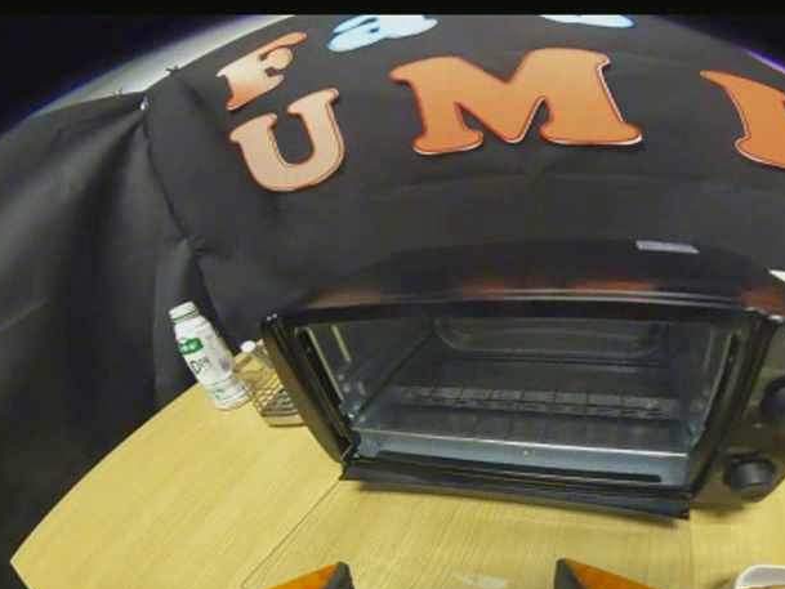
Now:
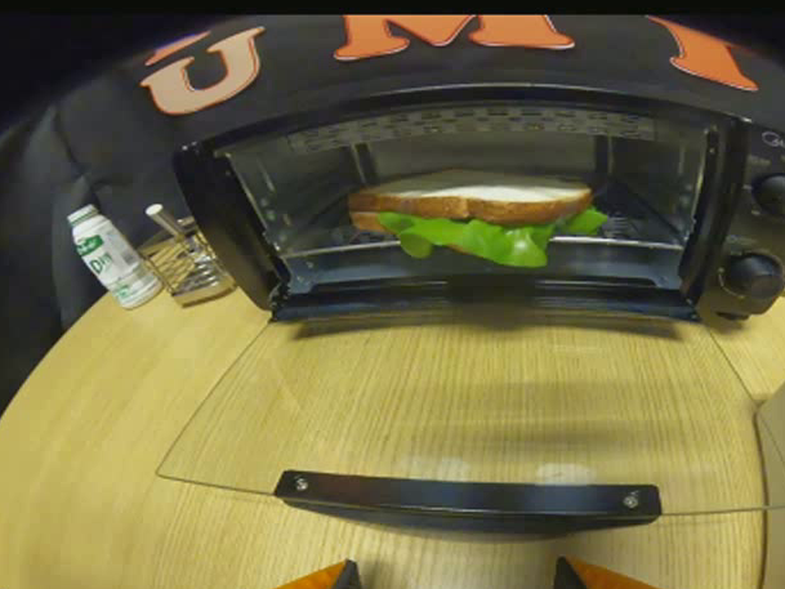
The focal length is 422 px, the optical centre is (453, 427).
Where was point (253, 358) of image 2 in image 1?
[324, 504]
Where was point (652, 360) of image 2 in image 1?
[641, 546]
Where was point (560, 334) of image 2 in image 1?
[567, 516]
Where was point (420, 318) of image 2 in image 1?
[461, 488]
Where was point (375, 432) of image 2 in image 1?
[404, 582]
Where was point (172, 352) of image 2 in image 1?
[261, 473]
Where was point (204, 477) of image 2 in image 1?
[272, 588]
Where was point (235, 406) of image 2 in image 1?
[305, 537]
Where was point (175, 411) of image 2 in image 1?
[258, 528]
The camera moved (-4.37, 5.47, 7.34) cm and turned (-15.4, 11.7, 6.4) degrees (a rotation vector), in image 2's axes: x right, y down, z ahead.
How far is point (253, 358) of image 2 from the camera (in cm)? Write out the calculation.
Same point in image 1: (324, 504)
Lens distortion: too large to triangulate
Depth ~ 29.1 cm
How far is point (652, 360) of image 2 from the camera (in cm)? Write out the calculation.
Same point in image 1: (641, 546)
Lens distortion: too large to triangulate
Depth ~ 24.0 cm
